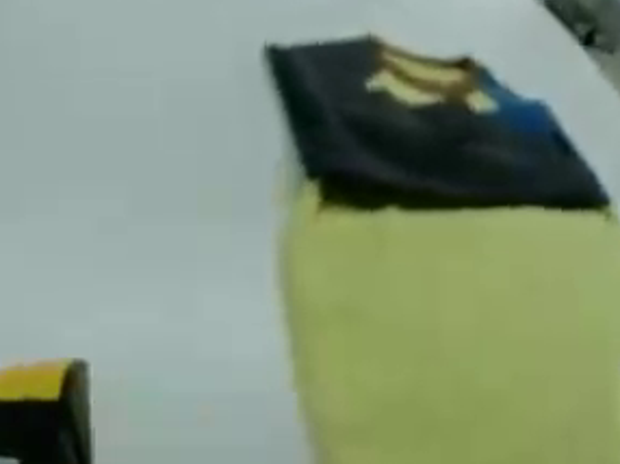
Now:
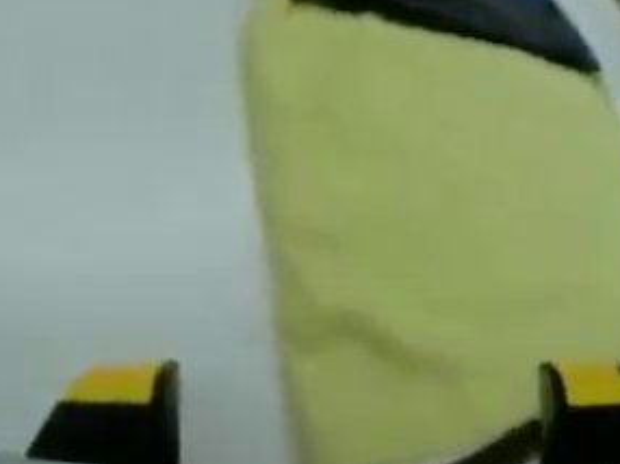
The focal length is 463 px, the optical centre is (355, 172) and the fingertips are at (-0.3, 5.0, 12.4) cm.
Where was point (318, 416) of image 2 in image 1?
out of view
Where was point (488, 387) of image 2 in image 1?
out of view
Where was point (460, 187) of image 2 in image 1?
[475, 365]
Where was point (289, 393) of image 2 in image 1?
out of view
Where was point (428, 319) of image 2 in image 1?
out of view
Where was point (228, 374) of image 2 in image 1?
out of view
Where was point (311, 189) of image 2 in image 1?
[345, 391]
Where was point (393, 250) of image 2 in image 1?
[415, 431]
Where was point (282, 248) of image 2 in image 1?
[322, 439]
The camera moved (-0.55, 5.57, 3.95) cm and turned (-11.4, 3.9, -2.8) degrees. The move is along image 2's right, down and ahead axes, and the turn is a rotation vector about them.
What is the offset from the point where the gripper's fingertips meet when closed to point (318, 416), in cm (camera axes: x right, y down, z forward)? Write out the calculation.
Same point in image 1: out of view, so can't triangulate
Depth ≈ 14.0 cm
Right of the camera ≈ -1.3 cm
Down from the camera ≈ 8.2 cm
From the fingertips = (right, down, depth) - fingertips = (-1.3, 8.2, 14.0) - (-0.3, 5.0, 12.4) = (-1.0, 3.2, 1.6) cm
If I closed now, would that point be between the fingertips? no
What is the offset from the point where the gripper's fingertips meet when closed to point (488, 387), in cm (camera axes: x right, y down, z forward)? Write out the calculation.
Same point in image 1: out of view, so can't triangulate
Depth ≈ 17.7 cm
Right of the camera ≈ 5.7 cm
Down from the camera ≈ 9.2 cm
From the fingertips = (right, down, depth) - fingertips = (5.7, 9.2, 17.7) - (-0.3, 5.0, 12.4) = (6.0, 4.2, 5.3) cm
If I closed now, would that point be between the fingertips? no
